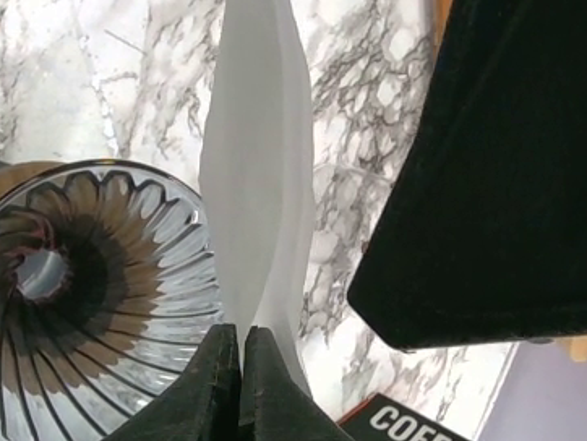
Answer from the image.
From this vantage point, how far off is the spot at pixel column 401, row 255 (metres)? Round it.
0.09 m
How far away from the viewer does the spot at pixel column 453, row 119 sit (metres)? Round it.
0.08 m
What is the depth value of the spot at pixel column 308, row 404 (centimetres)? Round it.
9 cm
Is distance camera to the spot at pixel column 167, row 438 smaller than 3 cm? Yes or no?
No
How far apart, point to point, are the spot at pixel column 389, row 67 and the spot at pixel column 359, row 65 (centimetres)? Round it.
4 cm
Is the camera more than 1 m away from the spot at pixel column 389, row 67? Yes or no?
No
